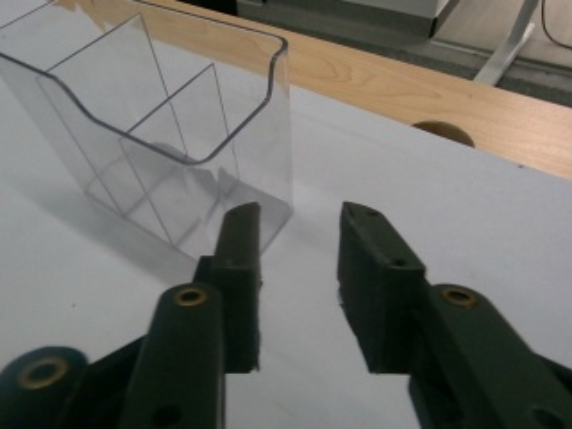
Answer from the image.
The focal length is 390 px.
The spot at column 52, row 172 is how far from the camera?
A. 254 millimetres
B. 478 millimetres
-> A
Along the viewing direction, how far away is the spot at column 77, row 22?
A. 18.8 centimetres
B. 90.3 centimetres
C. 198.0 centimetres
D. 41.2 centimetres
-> A
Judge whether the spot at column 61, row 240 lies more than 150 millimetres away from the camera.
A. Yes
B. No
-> A
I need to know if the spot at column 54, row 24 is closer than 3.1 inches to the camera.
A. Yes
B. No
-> B
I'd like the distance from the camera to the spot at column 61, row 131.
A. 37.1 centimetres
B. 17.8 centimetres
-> B
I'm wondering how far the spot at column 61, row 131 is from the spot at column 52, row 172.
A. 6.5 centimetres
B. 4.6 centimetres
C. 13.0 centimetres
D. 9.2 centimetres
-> D
